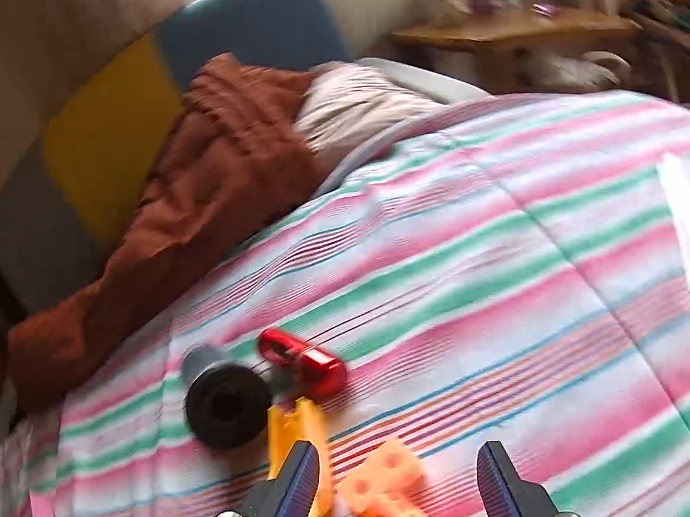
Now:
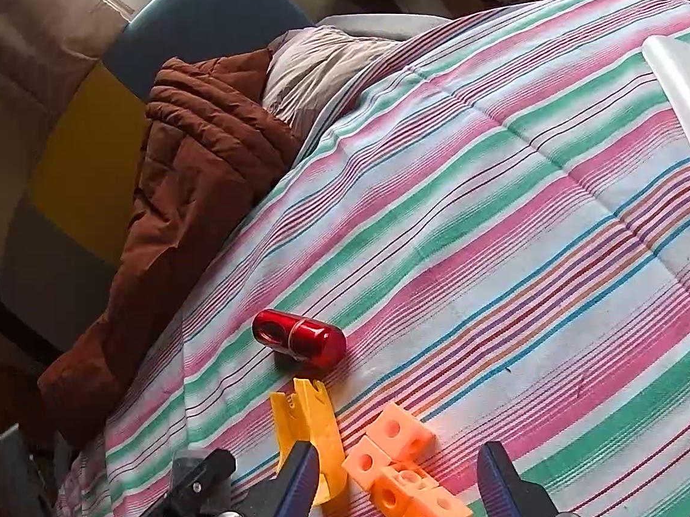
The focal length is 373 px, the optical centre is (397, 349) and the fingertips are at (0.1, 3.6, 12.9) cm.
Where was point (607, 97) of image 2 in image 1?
[619, 202]
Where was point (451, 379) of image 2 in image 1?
[446, 426]
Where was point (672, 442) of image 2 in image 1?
[633, 502]
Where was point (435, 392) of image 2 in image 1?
[430, 435]
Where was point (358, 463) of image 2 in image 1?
[353, 487]
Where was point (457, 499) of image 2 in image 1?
out of view
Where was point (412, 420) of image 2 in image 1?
[410, 455]
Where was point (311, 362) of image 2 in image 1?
[310, 386]
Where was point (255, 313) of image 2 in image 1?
[260, 327]
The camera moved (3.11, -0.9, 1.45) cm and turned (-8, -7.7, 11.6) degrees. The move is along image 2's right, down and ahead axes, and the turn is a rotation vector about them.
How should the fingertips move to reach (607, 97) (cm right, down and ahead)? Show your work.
In image 1: (619, 202)
Lens distortion: too large to triangulate
Depth ≈ 17.9 cm
Right of the camera ≈ 14.3 cm
Down from the camera ≈ -17.2 cm
From the fingertips = (right, down, depth) - fingertips = (14.3, -17.2, 17.9) - (0.1, 3.6, 12.9) = (14.2, -20.8, 5.0) cm
Would closing now pinch that exact spot? no
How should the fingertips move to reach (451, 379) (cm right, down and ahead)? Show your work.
In image 1: (446, 426)
Lens distortion: small
Corrected for the turn = (446, 426) rotated by (8, 7.7, -11.6) degrees = (506, 358)
Disparity in x = 506 - 451 = 55 px
Pixels from centre = 506 - 397 = 109 px
Depth = (focal length × move right - pixels from centre × move ahead) / disparity = (373 × 3.11 - 109 × 1.45) / 55 = (1160.03 - 158.05) / 55 = 1001.98 / 55 = 18.2 cm
Right of the camera = (x - centre x) × depth / focal length = (451 - 397) × 18.2 / 373 = 2.6 cm
Down from the camera = (y - centre y) × depth / focal length = (379 - 349) × 18.2 / 373 = 1.5 cm
From the fingertips = (right, down, depth) - fingertips = (2.6, 1.5, 18.2) - (0.1, 3.6, 12.9) = (2.5, -2.1, 5.3) cm
Would closing now pinch that exact spot? no
